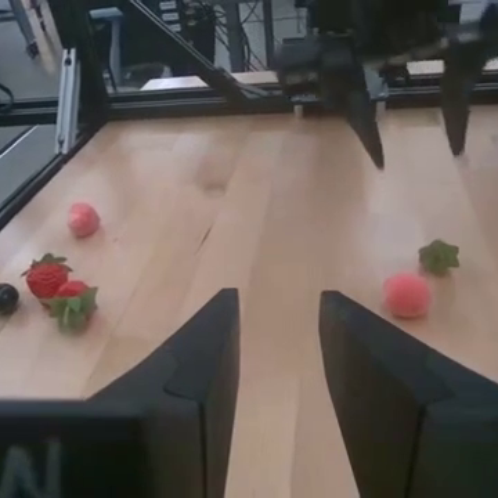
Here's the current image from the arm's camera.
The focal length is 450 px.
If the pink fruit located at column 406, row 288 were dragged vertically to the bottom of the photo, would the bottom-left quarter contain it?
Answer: no
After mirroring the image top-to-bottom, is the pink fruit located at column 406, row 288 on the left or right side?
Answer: right
